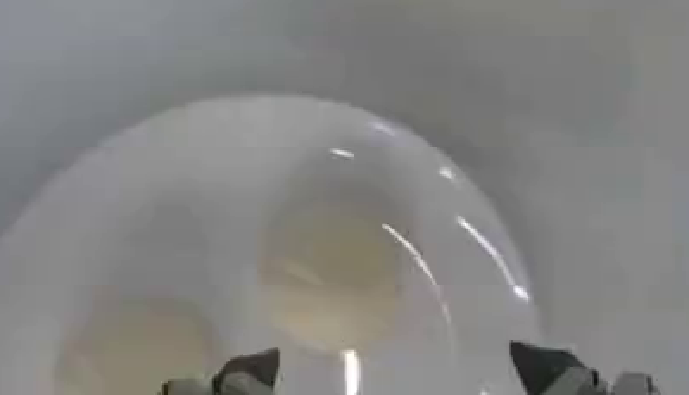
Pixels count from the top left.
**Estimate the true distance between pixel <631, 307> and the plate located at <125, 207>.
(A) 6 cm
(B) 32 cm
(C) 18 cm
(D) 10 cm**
B

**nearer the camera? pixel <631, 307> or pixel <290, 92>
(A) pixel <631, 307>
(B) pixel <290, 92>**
B

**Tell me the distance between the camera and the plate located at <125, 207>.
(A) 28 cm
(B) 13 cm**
A

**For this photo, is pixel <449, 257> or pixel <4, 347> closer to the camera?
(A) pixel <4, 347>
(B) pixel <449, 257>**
A

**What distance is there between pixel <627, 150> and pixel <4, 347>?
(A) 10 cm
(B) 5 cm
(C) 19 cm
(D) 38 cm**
D

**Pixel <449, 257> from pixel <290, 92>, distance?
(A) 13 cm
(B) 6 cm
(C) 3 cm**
A

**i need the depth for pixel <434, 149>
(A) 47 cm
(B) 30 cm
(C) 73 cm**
B

